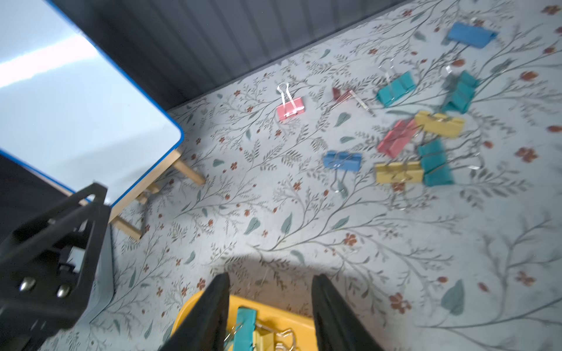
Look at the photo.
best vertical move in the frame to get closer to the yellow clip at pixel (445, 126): up
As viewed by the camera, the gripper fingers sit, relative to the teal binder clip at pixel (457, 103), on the left.
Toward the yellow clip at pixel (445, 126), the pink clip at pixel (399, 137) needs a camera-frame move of 50 mm to the right, 10 mm up and 15 mm back.
